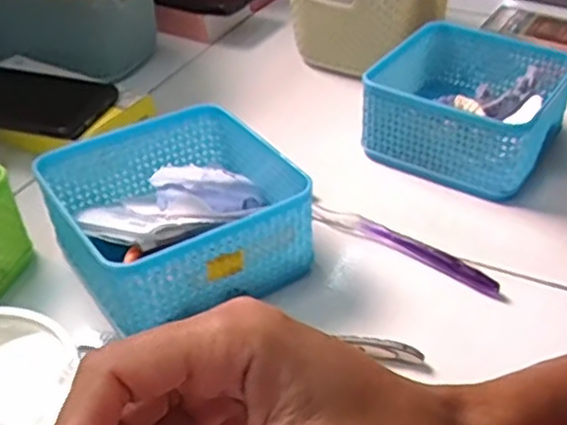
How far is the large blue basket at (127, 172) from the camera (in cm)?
43.7
